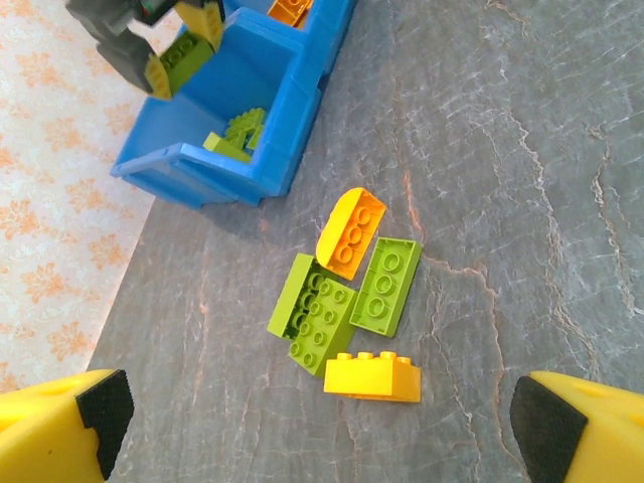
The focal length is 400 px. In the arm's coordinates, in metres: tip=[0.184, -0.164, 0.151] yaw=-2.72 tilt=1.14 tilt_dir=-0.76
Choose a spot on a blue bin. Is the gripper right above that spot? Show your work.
Blue bin: pixel (272, 65)
Where the gripper would land: (521, 434)
Error right in the picture ≈ -0.144 m
Error up in the picture ≈ 0.364 m
Picture right, in the arm's axes = (cos(yaw), sin(yaw)) = (cos(-2.72), sin(-2.72)) = (-0.912, -0.409)
Picture up, in the arm's axes = (-sin(yaw), cos(yaw)) = (0.409, -0.912)
Move = error right * picture right + error up * picture up = -0.144 * (-0.912, -0.409) + 0.364 * (0.409, -0.912) = (0.280, -0.273) m
New position = tip + move = (0.184, -0.164) + (0.280, -0.273) = (0.464, -0.437) m
Length of the move = sqrt(0.280^2 + (-0.273)^2) = 0.391 m
Lined up (within 0.02 m)? 0.391 >= 0.02, so no
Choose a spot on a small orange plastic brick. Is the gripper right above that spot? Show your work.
Small orange plastic brick: pixel (356, 215)
Where the gripper would land: (521, 434)
Error right in the picture ≈ -0.070 m
Error up in the picture ≈ 0.149 m
Picture right, in the arm's axes = (cos(yaw), sin(yaw)) = (cos(-2.72), sin(-2.72)) = (-0.912, -0.409)
Picture up, in the arm's axes = (-sin(yaw), cos(yaw)) = (0.409, -0.912)
Move = error right * picture right + error up * picture up = -0.070 * (-0.912, -0.409) + 0.149 * (0.409, -0.912) = (0.125, -0.107) m
New position = tip + move = (0.184, -0.164) + (0.125, -0.107) = (0.309, -0.271) m
Length of the move = sqrt(0.125^2 + (-0.107)^2) = 0.165 m
Lined up (within 0.02 m)? 0.165 >= 0.02, so no
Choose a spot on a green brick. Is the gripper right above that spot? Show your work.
Green brick: pixel (394, 261)
Where the gripper would land: (521, 434)
Error right in the picture ≈ -0.052 m
Error up in the picture ≈ 0.110 m
Picture right, in the arm's axes = (cos(yaw), sin(yaw)) = (cos(-2.72), sin(-2.72)) = (-0.912, -0.409)
Picture up, in the arm's axes = (-sin(yaw), cos(yaw)) = (0.409, -0.912)
Move = error right * picture right + error up * picture up = -0.052 * (-0.912, -0.409) + 0.110 * (0.409, -0.912) = (0.092, -0.079) m
New position = tip + move = (0.184, -0.164) + (0.092, -0.079) = (0.276, -0.243) m
Length of the move = sqrt(0.092^2 + (-0.079)^2) = 0.121 m
Lined up (within 0.02 m)? 0.121 >= 0.02, so no
